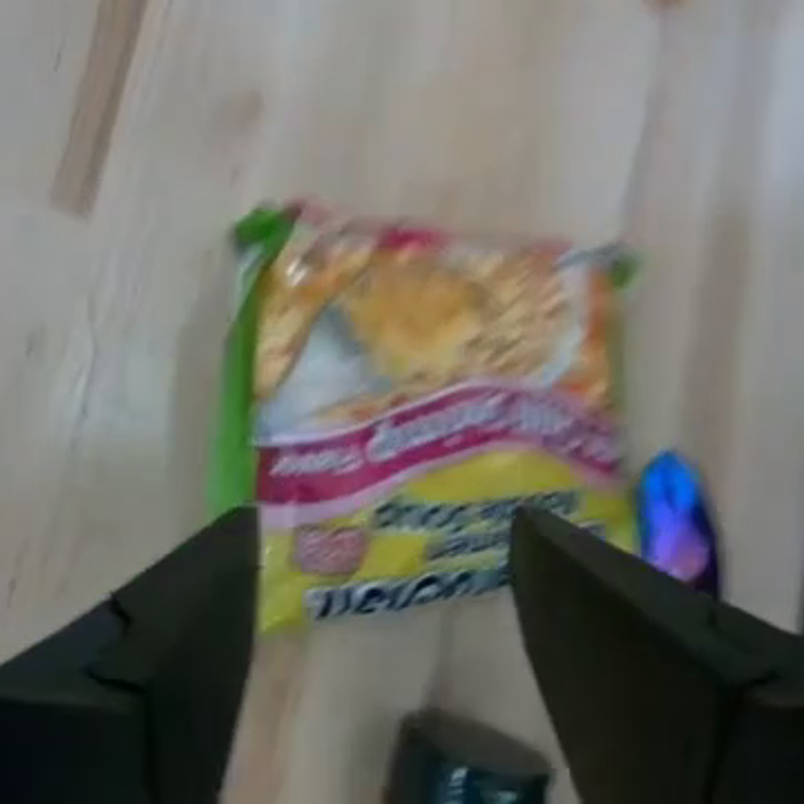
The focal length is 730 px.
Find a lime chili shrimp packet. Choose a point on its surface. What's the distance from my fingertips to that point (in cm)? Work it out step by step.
Where the fingertips would meet: at (392, 534), depth ≈ 11.0 cm
Lime chili shrimp packet: at (420, 378), depth ≈ 17.8 cm
Ahead = object depth - fingertip depth = 17.8 - 11.0 = 6.8 cm
Right of the fingertips ≈ 1.3 cm
Down from the fingertips ≈ -2.6 cm
Straight-line distance = √(ahead² + right² + down²) = √(6.8² + 1.3² + (-2.6)²) = 7.4 cm
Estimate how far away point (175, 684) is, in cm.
6.4
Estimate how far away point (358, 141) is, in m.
0.217
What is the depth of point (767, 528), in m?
0.298
